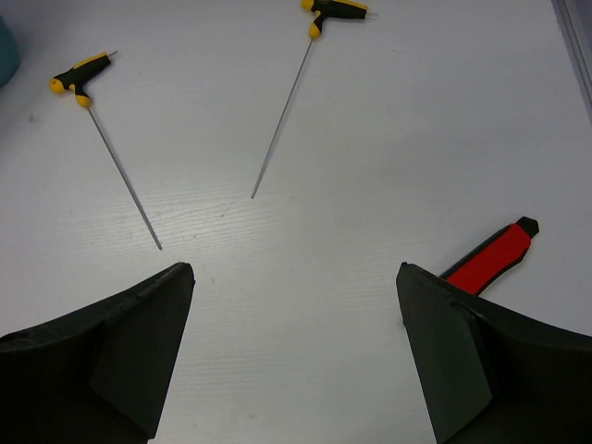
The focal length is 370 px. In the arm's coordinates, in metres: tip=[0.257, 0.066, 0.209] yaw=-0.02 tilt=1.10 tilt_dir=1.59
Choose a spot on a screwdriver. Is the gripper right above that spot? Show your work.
Screwdriver: at (72, 80)
Spot straight below the gripper: (317, 293)
Error right in the picture: about -0.281 m
Error up in the picture: about 0.246 m
Picture right, in the arm's axes = (cos(yaw), sin(yaw)) = (cos(-0.02), sin(-0.02)) = (1.000, -0.020)
Picture up, in the arm's axes = (-sin(yaw), cos(yaw)) = (0.020, 1.000)
Move = error right * picture right + error up * picture up = -0.281 * (1.000, -0.020) + 0.246 * (0.020, 1.000) = (-0.276, 0.252) m
New position = tip + move = (0.257, 0.066) + (-0.276, 0.252) = (-0.019, 0.318) m
Distance to move = sqrt((-0.276)^2 + 0.252^2) = 0.374 m
Lined up (within 0.02 m)? 0.374 >= 0.02, so no
